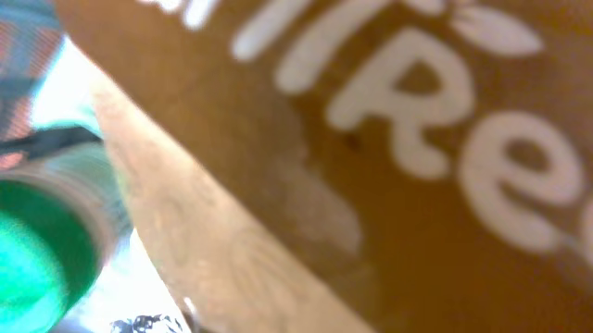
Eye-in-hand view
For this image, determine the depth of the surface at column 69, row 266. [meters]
0.118m
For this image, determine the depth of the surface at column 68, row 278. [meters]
0.118m
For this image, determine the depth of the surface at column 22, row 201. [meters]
0.114m
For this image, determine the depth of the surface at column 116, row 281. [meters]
0.211m
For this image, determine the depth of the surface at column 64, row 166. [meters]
0.140m
